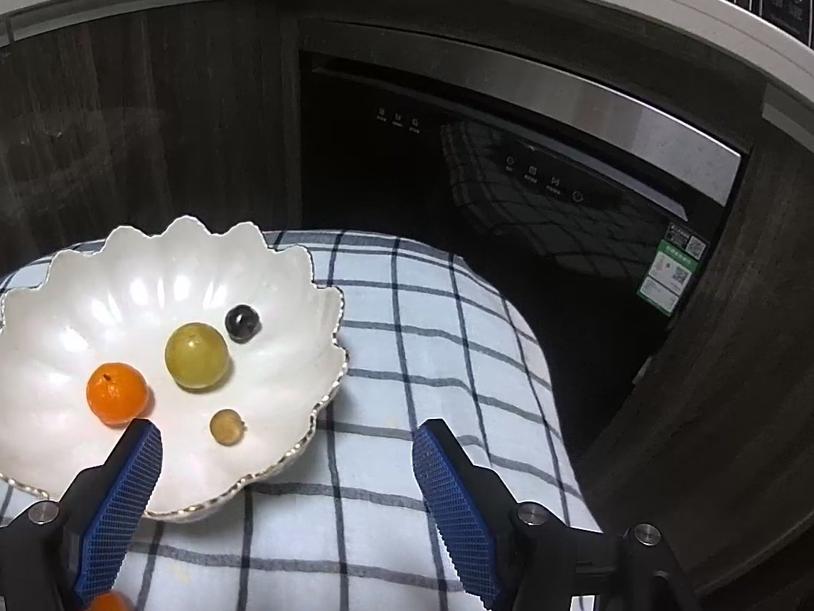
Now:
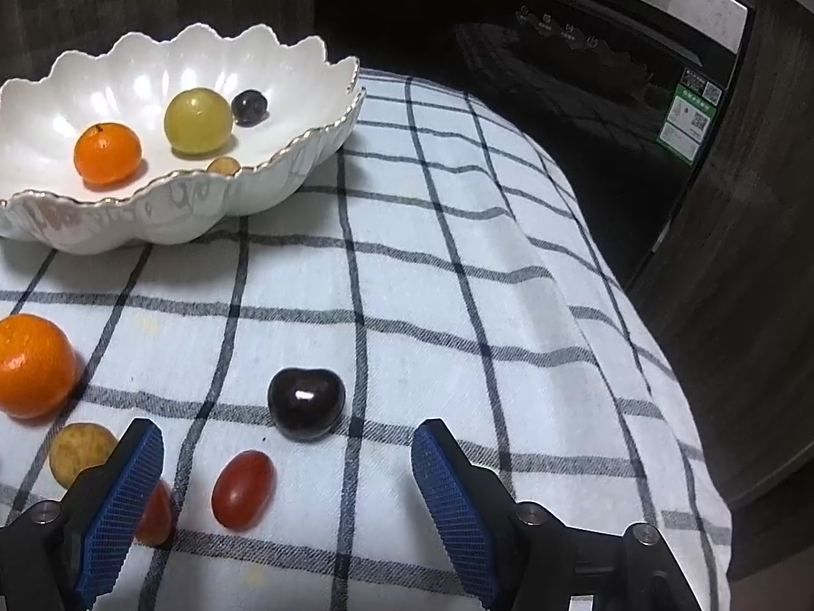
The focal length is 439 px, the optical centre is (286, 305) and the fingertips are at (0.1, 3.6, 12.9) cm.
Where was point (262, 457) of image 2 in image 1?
out of view
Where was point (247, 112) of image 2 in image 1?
[240, 330]
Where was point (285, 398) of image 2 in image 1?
out of view
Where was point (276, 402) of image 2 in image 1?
out of view
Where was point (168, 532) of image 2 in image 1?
out of view
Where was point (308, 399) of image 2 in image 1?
out of view
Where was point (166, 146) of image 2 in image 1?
[169, 376]
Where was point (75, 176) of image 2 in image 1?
[88, 410]
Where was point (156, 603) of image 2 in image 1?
out of view
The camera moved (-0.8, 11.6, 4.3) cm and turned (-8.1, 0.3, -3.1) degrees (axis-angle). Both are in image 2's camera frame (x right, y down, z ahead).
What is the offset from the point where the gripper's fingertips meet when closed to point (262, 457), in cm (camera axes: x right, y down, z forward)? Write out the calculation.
Match in image 1: out of view, so can't triangulate
Estimated depth ≈ 14.5 cm
Right of the camera ≈ -0.8 cm
Down from the camera ≈ 5.2 cm
From the fingertips = (right, down, depth) − fingertips = (-0.8, 5.2, 14.5) − (0.1, 3.6, 12.9) = (-0.9, 1.6, 1.6) cm
Would closing now pinch that exact spot? no
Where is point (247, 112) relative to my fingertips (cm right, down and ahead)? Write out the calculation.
Match in image 1: (240, 330)
Lens distortion: too large to triangulate
Estimated depth ≈ 31.2 cm
Right of the camera ≈ -3.0 cm
Down from the camera ≈ -14.7 cm
From the fingertips = (right, down, depth) − fingertips = (-3.0, -14.7, 31.2) − (0.1, 3.6, 12.9) = (-3.1, -18.3, 18.3) cm
Would closing now pinch that exact spot? no
